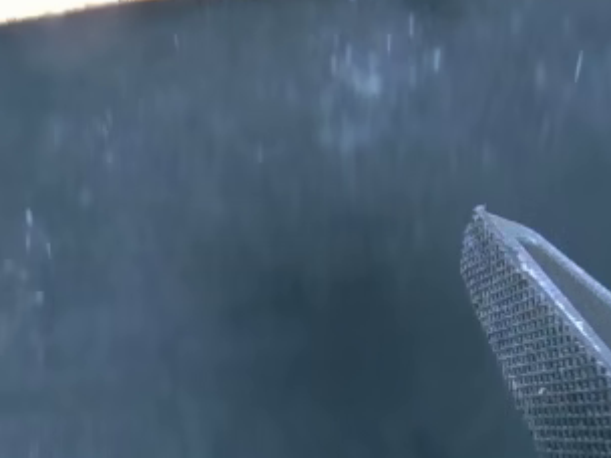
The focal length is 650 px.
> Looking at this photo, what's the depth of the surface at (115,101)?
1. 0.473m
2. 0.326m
1
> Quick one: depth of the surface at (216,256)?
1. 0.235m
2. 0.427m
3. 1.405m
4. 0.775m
2
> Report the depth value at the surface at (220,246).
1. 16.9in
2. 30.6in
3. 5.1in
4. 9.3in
1
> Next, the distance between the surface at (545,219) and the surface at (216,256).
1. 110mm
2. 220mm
2
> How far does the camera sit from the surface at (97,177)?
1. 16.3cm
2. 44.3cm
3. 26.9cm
2
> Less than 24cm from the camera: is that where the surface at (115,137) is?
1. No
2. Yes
1
